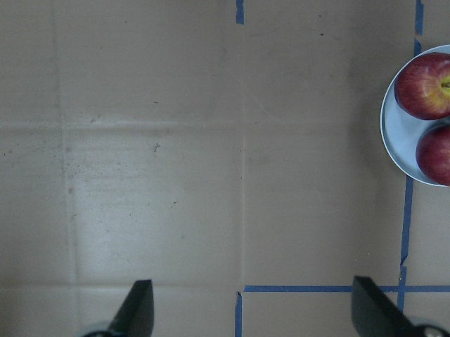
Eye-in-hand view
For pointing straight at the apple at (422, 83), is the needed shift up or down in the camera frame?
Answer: up
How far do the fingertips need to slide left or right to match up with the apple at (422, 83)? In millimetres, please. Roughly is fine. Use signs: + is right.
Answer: +207
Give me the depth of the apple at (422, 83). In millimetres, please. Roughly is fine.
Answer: 365
